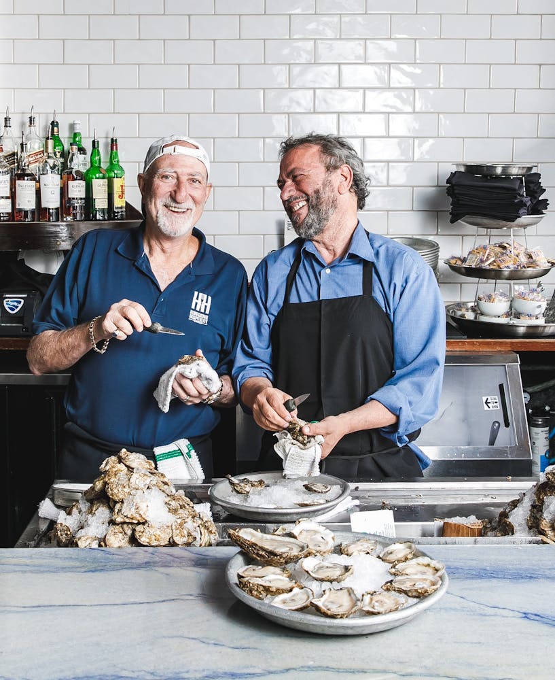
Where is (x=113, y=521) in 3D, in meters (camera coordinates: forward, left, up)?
(1.60, 0.32, -0.36)

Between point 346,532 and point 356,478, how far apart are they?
2.28 ft

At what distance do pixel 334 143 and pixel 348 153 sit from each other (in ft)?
0.19

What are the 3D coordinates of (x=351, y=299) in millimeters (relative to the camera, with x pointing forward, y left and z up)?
(2721, -246, 134)

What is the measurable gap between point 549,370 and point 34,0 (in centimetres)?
338

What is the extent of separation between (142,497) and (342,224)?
1451 mm

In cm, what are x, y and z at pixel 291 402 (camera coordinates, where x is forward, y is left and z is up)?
(232, -4, -18)

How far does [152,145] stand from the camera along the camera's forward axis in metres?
2.87

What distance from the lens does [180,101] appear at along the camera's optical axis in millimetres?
4508

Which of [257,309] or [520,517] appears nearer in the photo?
[520,517]

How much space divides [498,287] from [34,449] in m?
2.63

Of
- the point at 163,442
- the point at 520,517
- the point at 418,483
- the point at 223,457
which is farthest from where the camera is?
the point at 223,457

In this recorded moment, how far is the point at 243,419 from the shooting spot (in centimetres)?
372

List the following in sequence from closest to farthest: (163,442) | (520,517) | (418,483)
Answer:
1. (520,517)
2. (418,483)
3. (163,442)

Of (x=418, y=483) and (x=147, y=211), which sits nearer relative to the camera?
(x=418, y=483)

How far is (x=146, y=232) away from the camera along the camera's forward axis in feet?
9.32

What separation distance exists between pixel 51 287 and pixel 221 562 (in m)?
1.60

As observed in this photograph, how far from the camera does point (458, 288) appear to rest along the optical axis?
15.2 ft

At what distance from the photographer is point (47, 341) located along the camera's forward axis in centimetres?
264

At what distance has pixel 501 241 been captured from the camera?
452 cm

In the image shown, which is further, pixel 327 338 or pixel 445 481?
pixel 327 338

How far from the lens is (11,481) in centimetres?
391

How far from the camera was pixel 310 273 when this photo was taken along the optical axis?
110 inches
